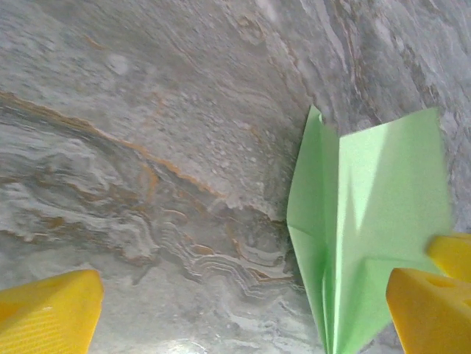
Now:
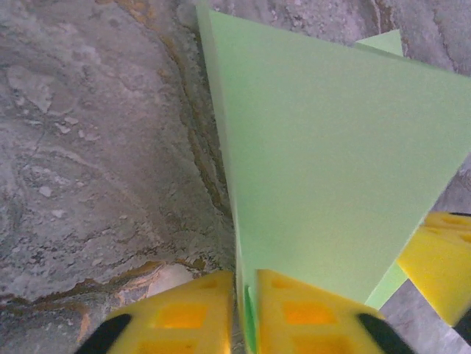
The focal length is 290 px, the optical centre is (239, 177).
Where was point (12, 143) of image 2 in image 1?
[280, 161]
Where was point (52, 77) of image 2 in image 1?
[293, 143]
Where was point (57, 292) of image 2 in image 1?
[277, 220]
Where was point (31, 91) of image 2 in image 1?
[288, 146]
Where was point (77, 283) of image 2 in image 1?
[282, 219]
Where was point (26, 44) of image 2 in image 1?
[290, 132]
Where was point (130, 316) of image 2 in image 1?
on the gripper
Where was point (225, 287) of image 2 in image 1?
on the gripper
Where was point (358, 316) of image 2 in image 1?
on the gripper
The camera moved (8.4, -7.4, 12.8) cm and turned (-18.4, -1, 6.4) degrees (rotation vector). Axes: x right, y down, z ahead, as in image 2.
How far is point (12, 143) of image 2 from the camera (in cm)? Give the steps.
Match in image 1: (280, 161)
Lens distortion: small
Without the rotation = (280, 161) rotated by (18.4, 1, -6.4) degrees = (281, 57)
Parallax in x = 281 - 12 = 269 px
Pixels from centre = 281 - 239 = 42 px
Depth = (focal length * move right - pixels from centre * move ahead) / parallax = (290 * 8.4 - 42 * 12.8) / 269 = (2436 - 537.6) / 269 = 1898.4 / 269 = 7.1 cm
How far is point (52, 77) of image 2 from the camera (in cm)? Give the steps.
Match in image 1: (293, 143)
Lens distortion: small
Without the rotation = (293, 143) rotated by (18.4, 1, -6.4) degrees = (294, 34)
Parallax in x = 294 - 52 = 242 px
Pixels from centre = 294 - 239 = 55 px
Depth = (focal length * move right - pixels from centre * move ahead) / parallax = (290 * 8.4 - 55 * 12.8) / 242 = (2436 - 704) / 242 = 1732 / 242 = 7.2 cm
